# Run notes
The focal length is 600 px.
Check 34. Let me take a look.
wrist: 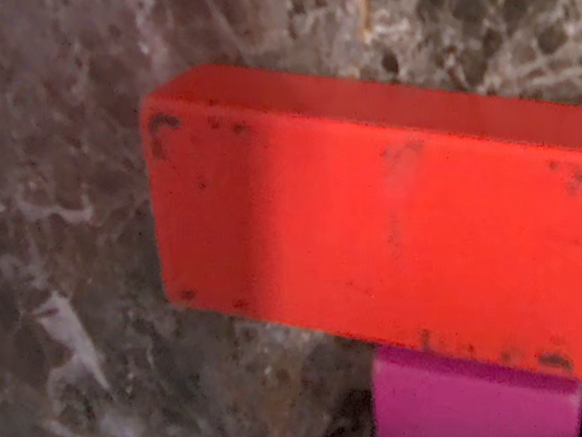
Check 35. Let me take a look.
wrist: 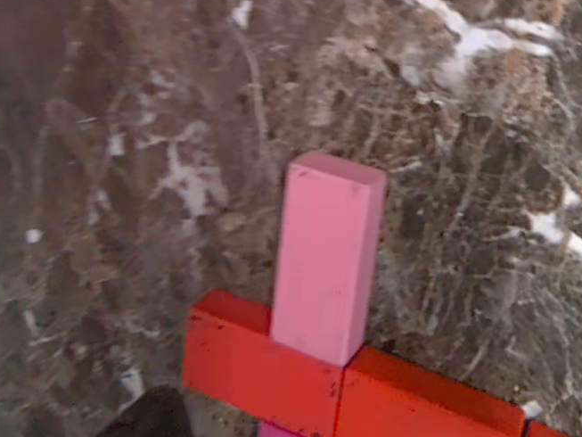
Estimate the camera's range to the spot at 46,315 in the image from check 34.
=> It's about 0.138 meters away.
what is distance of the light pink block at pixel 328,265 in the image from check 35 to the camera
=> The light pink block at pixel 328,265 in the image from check 35 sits about 0.207 meters away.
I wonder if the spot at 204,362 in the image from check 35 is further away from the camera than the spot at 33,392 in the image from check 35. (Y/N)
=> N.
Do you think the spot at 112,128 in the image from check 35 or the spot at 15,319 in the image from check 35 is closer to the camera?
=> That would be the spot at 112,128 in the image from check 35.
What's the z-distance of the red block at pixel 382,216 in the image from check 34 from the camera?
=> 0.077 meters or so.
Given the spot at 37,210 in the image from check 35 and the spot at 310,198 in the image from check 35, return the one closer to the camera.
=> The closer one is the spot at 310,198 in the image from check 35.
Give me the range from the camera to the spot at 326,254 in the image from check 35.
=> I'd say 0.206 meters.
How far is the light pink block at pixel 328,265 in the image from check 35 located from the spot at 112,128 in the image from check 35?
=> About 0.104 meters apart.
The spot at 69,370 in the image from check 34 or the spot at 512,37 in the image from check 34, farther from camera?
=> It's the spot at 69,370 in the image from check 34.
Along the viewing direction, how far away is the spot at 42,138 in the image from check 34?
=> 0.117 meters from the camera.
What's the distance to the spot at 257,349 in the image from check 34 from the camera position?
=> Around 0.119 meters.
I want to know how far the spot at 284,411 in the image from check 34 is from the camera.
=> About 0.124 meters.
